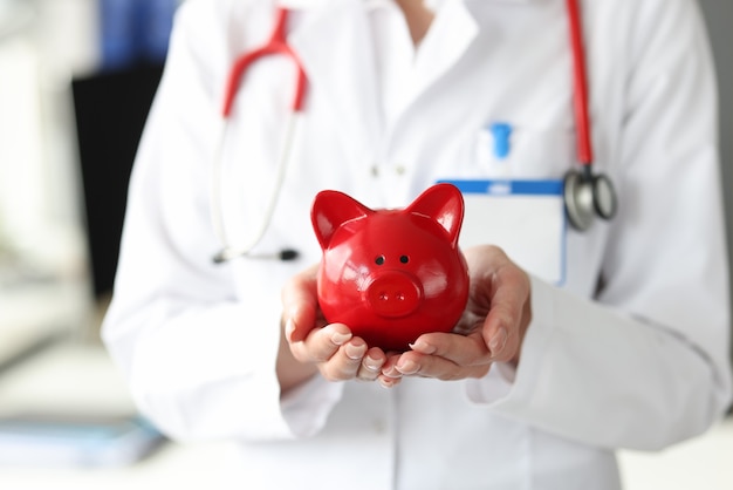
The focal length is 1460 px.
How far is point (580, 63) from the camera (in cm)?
116.9
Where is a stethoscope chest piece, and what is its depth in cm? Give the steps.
Location: (588, 198)
Opposite edges: (582, 172), (591, 223)
Span in the image = sqrt((591 - 582)^2 + (223 - 172)^2) = 52 px
True span ≈ 4.0 cm
Depth = focal length * true span / span in the image = 1460 * 4.0 / 52 = 112.3 cm
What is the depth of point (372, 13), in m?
1.216
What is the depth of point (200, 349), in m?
1.168
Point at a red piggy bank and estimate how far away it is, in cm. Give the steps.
Location: (391, 266)
Opposite edges: (313, 226), (466, 299)
Span in the image = sqrt((466 - 313)^2 + (299 - 226)^2) = 170 px
True span ≈ 10.8 cm
Depth = focal length * true span / span in the image = 1460 * 10.8 / 170 = 92.8 cm
